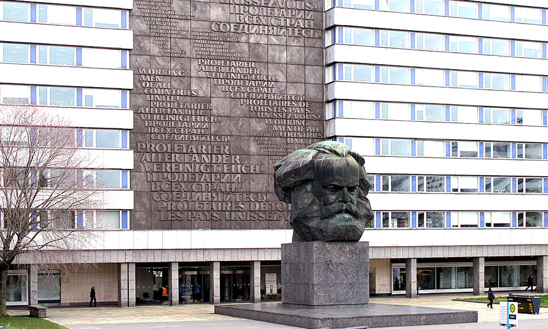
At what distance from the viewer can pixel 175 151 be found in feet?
180

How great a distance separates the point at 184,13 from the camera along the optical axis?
55.5 m

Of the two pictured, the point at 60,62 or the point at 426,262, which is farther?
the point at 426,262

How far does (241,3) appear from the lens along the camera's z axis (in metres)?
57.3

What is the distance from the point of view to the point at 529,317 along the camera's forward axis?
4066 cm

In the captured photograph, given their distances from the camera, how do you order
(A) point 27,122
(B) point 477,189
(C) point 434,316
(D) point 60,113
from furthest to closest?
1. (B) point 477,189
2. (D) point 60,113
3. (A) point 27,122
4. (C) point 434,316

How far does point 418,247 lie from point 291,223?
1039 inches

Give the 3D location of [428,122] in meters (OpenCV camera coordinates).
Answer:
(11.49, -3.16, 60.97)

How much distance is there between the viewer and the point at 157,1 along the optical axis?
181 ft

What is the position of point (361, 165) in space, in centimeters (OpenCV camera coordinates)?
(401, 6, 3734)

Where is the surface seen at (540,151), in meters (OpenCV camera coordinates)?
(21.04, -1.02, 64.62)

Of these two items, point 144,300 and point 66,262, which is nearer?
point 66,262

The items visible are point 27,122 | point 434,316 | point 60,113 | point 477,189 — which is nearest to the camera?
point 434,316

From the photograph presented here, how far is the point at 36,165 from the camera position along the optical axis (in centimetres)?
4291

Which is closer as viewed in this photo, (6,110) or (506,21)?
(6,110)

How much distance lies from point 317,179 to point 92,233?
1797 centimetres

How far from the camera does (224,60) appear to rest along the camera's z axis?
5631 cm

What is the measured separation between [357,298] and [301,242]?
10.9 feet

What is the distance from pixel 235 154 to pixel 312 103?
22.9 feet

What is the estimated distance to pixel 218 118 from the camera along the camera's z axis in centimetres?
5584

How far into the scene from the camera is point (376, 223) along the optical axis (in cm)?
5944

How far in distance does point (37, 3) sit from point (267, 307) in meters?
27.5

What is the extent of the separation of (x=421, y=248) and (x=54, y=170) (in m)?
27.9
